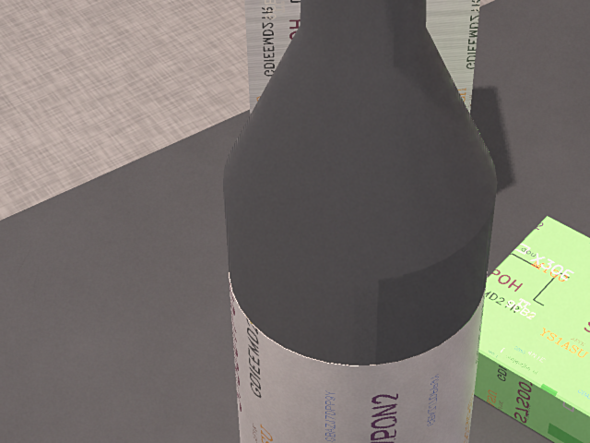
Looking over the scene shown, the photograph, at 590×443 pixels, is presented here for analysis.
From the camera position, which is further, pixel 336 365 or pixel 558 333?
pixel 558 333

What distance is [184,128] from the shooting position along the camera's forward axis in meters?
2.03

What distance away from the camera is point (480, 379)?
58.7 centimetres

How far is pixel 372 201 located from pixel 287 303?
42mm

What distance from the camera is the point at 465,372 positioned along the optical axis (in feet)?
1.46

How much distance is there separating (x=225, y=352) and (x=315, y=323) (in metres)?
0.21

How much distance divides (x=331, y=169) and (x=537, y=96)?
0.36 meters

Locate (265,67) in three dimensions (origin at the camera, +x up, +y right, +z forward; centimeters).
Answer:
(6.2, -1.2, 60.5)

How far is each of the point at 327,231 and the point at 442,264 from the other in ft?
0.11

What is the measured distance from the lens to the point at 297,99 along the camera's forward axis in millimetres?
381

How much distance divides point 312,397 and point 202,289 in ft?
0.70

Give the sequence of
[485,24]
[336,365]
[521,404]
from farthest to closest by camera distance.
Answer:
[485,24], [521,404], [336,365]

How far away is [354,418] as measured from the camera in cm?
43.4

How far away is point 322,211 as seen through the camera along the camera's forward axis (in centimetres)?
38.6

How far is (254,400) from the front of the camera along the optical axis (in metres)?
0.45

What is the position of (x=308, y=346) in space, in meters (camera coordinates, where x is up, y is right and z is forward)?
(-0.034, 0.004, 0.415)

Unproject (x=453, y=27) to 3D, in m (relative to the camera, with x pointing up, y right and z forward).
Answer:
(0.077, 0.062, 0.593)

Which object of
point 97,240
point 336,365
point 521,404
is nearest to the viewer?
point 336,365

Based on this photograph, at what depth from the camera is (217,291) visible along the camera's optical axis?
0.64m

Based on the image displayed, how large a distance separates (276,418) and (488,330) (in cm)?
15.8

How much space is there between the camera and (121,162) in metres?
1.99

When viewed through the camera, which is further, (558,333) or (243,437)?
(558,333)

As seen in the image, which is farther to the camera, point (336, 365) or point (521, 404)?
point (521, 404)
